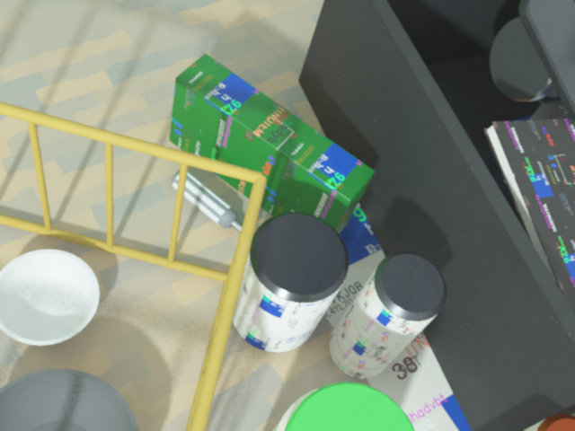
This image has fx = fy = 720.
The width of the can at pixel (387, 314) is 51 millimetres.
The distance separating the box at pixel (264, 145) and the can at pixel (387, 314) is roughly 183 millimetres.
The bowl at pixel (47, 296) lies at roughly 574 millimetres from the camera.
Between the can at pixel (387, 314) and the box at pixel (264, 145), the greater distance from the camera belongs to the box.
